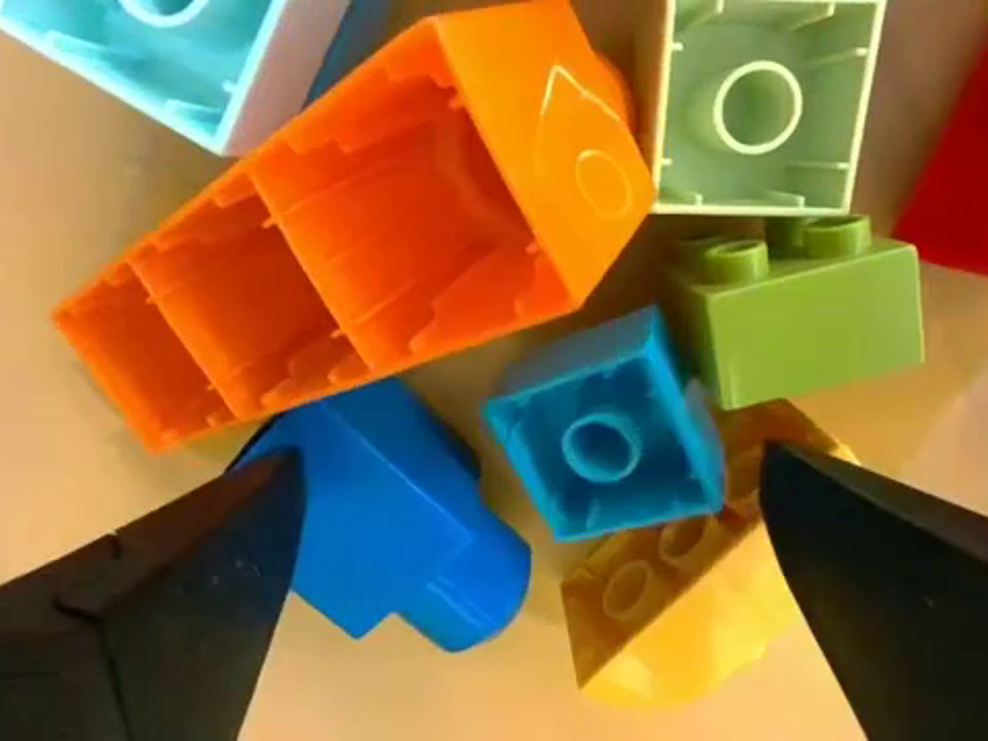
To pass between the blue block at pixel <600, 420> and the green studded block at pixel <797, 305> without going around either, which side of the blue block at pixel <600, 420> should the fingers skim past, right or left?
right
Relative to the green studded block at pixel <797, 305>, is steering to the left a move toward or away from it?
away from
